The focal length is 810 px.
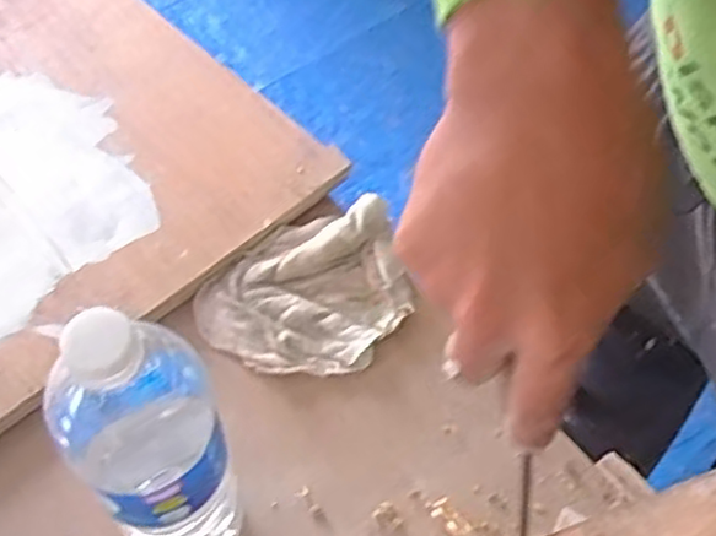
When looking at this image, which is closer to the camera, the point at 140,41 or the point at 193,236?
the point at 193,236

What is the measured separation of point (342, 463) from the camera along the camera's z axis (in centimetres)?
55.8

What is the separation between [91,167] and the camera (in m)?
0.674

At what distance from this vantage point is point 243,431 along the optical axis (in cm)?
56.6

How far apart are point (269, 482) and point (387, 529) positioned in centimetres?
8.5

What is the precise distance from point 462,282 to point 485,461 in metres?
0.303

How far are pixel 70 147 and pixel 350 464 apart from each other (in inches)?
14.41

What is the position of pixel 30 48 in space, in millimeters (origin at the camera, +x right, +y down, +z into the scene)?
(-315, -211, 755)

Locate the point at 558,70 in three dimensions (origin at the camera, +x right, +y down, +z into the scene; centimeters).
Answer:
(6.5, -6.5, 27.6)

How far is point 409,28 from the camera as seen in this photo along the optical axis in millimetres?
1807

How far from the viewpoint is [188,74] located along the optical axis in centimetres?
74.5

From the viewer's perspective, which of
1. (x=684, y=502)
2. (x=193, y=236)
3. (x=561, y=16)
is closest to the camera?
(x=561, y=16)

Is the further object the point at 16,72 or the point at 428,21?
the point at 428,21

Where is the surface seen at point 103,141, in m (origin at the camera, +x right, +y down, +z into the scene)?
(-0.222, -0.111, 0.690)

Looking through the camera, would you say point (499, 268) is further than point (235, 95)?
No

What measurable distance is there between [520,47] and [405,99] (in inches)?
57.73

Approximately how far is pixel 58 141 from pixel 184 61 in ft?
0.473

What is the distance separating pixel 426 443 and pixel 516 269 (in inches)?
12.25

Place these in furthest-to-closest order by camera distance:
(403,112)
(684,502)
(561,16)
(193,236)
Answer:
1. (403,112)
2. (193,236)
3. (684,502)
4. (561,16)

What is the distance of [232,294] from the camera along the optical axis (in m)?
0.614

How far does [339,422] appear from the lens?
575 mm

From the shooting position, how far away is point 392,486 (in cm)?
54.9

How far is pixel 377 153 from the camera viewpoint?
166.8 centimetres
